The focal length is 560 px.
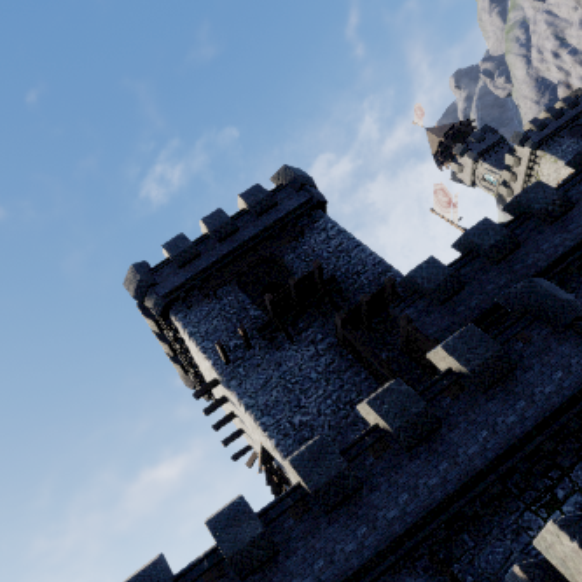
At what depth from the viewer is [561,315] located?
1874cm

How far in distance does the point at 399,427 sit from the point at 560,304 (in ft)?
21.3

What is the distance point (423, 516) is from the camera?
52.0 ft

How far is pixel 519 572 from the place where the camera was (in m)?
11.0

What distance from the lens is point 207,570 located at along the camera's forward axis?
50.8 ft

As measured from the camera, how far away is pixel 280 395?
79.4 ft

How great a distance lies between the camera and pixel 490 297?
75.9 ft

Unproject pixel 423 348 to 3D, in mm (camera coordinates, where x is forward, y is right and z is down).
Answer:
(23025, 5045, 2335)

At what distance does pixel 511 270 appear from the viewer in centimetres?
2380

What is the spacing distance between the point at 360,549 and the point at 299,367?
10181 millimetres

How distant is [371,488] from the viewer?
16.5m

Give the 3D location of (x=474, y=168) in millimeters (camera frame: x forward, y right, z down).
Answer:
(83279, 24872, -16907)

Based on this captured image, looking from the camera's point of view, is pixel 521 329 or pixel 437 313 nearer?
pixel 521 329

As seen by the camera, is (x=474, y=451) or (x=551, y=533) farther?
(x=474, y=451)

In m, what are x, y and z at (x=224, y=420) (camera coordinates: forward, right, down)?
(28.62, -3.58, 6.76)

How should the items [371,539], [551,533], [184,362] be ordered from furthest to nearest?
[184,362]
[371,539]
[551,533]

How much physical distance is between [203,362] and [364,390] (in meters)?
7.98

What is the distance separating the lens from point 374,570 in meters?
15.3

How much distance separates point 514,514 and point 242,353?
1307 cm

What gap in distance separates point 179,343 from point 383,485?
1622cm

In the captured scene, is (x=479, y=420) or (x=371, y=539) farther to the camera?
(x=479, y=420)

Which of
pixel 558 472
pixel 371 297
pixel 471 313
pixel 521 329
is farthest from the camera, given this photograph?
pixel 371 297

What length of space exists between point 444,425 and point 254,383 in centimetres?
959
